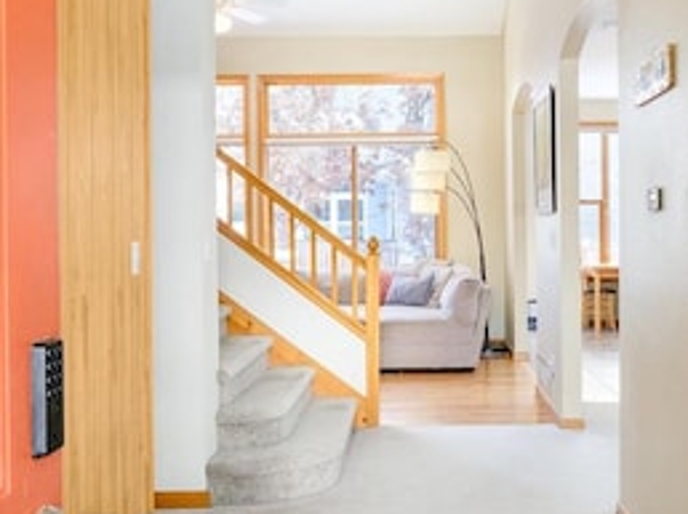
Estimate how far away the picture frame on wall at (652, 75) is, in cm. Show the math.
Edge pixels: (676, 44), (636, 106)
True span ≈ 26.4 cm
Span in pixels = √((676 - 636)² + (106 - 44)²) = 74 px
Focal length ≈ 900 px
Depth = focal length × true span / span in pixels = 900 × 26.4 / 74 = 321.1 cm
